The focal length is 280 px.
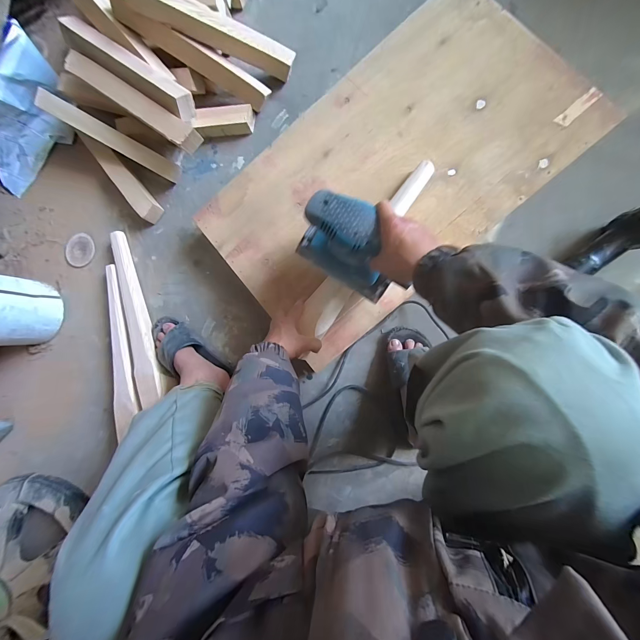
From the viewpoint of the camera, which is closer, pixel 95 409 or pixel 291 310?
pixel 291 310

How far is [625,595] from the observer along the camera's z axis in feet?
0.402

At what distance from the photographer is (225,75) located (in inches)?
25.40

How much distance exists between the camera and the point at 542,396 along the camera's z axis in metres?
0.154

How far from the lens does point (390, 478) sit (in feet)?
2.046

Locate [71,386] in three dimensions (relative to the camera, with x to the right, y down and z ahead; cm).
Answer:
(-66.9, 18.0, 75.5)

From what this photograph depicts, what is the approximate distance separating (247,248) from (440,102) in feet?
1.632

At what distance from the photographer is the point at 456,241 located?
565 millimetres

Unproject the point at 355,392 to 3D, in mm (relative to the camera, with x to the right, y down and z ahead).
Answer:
(83, 169, 654)

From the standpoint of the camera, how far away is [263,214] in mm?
623

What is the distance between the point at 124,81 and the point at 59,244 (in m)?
0.443

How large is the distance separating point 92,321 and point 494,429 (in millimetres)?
918

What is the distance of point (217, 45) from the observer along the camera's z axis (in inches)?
24.64

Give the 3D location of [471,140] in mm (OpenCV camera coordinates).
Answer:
(303, -360, 562)

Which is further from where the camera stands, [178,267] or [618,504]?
[178,267]

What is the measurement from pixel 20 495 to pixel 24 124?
37.23 inches

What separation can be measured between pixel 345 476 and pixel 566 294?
0.578 m

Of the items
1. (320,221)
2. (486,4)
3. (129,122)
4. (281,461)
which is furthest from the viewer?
(129,122)

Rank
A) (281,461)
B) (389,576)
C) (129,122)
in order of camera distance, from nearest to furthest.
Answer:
1. (389,576)
2. (281,461)
3. (129,122)

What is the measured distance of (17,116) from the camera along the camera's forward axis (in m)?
0.698

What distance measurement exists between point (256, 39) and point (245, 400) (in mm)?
760

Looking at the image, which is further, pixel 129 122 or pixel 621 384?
pixel 129 122

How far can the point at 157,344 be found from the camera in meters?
0.690
